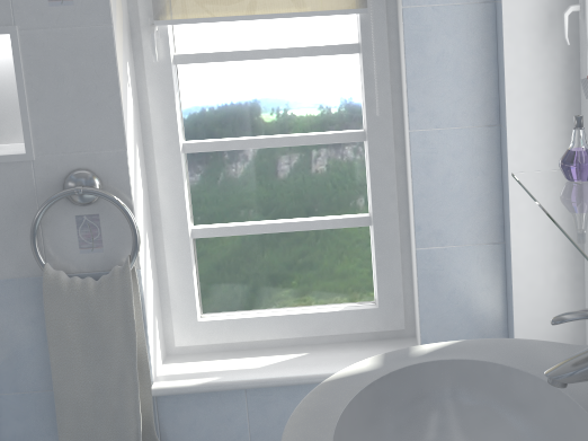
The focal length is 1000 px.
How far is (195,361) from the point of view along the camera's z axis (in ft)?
9.93

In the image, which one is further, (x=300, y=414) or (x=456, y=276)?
(x=456, y=276)

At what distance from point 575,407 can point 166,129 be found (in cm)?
183

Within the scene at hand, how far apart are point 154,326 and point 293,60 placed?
2.84 ft

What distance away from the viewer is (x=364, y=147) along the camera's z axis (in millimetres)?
2919

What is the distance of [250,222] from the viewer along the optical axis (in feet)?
9.80

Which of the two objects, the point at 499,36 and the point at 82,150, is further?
the point at 82,150

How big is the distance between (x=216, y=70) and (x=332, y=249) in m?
0.63

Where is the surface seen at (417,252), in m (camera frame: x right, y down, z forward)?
(0.34, 0.09, 2.77)

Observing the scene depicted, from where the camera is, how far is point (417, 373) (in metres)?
1.51

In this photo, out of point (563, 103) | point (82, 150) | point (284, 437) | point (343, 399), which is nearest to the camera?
point (284, 437)

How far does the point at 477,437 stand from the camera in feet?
4.81

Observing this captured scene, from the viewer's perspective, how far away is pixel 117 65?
2696 millimetres

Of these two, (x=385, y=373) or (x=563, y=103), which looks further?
(x=563, y=103)

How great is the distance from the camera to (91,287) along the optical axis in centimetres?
277

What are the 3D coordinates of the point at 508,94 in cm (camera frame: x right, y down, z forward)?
(56, -33, 256)

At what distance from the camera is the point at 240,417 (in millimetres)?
2912

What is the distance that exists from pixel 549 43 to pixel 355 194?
2.45ft

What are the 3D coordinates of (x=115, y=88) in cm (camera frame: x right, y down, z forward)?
(-47, -35, 271)

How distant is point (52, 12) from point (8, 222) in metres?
0.58

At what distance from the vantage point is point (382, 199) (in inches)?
116

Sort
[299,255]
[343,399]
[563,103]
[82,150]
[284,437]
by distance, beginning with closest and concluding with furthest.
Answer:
[284,437] → [343,399] → [563,103] → [82,150] → [299,255]

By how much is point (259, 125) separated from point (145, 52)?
38cm
